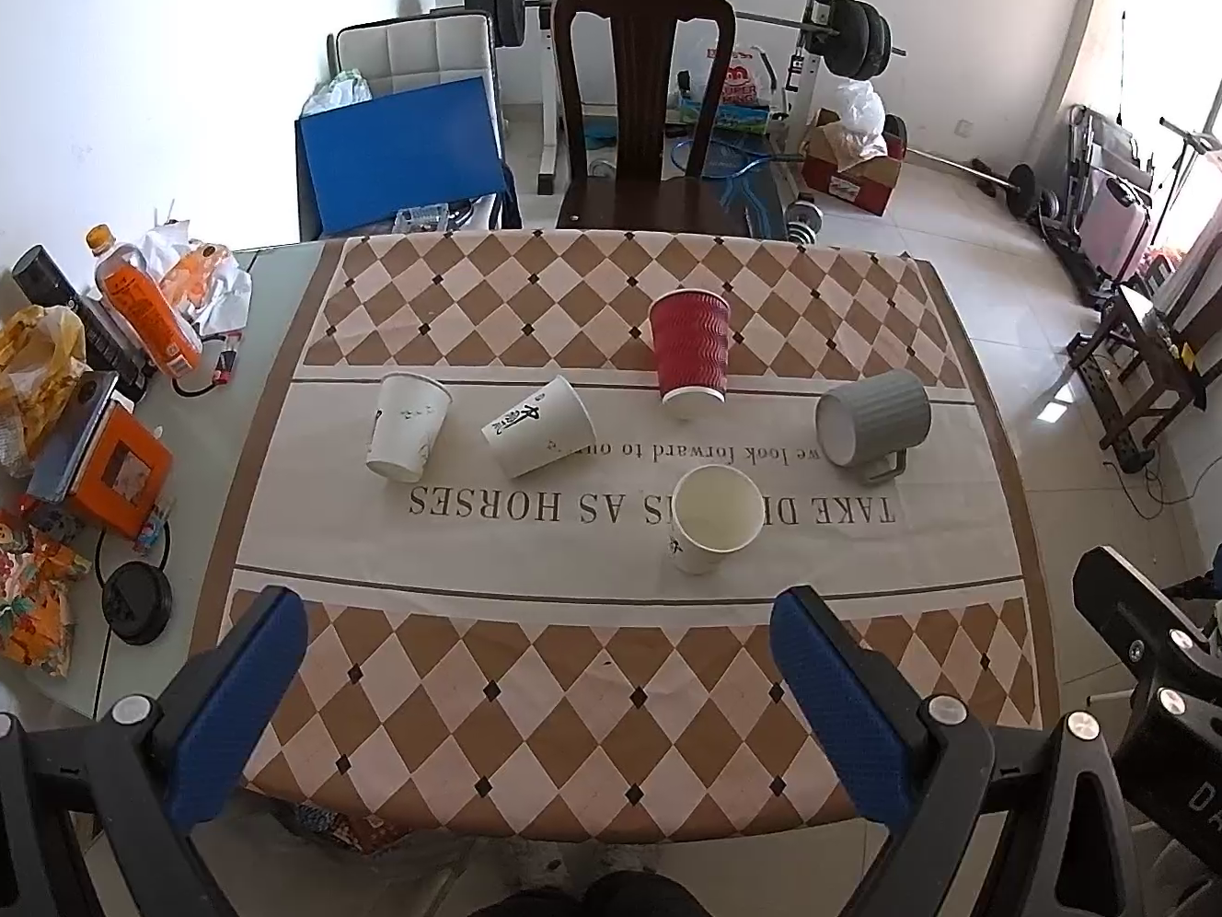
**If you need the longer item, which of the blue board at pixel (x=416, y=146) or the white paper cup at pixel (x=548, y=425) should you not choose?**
the white paper cup

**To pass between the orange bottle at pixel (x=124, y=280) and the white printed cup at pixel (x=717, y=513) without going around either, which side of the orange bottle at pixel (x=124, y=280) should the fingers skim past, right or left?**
right

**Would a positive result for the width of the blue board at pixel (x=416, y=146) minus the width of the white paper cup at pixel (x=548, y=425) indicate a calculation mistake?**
no

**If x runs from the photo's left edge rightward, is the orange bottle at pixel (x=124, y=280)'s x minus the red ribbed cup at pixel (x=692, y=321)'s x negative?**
yes

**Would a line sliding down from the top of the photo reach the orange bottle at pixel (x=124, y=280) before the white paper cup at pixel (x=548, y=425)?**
yes

